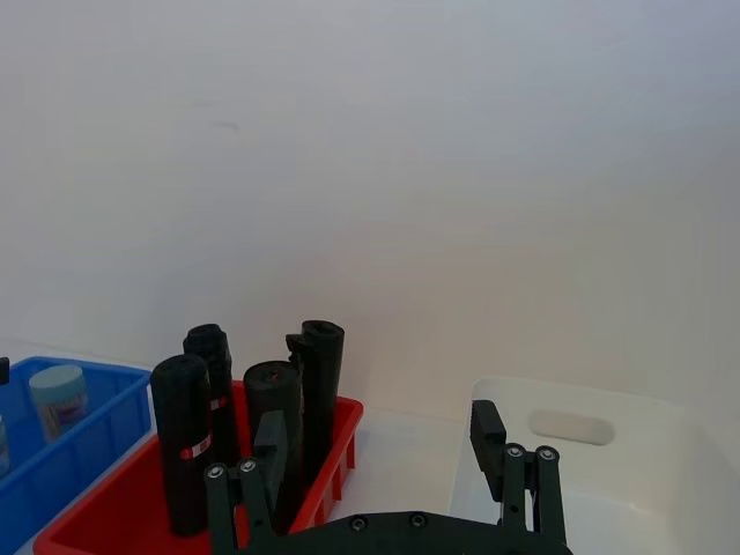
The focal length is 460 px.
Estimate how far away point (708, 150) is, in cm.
40.1
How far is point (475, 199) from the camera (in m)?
0.480
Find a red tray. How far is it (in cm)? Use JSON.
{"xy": [119, 519], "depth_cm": 38.0}
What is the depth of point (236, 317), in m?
0.625
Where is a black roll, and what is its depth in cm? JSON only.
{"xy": [180, 393], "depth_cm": 35.7}
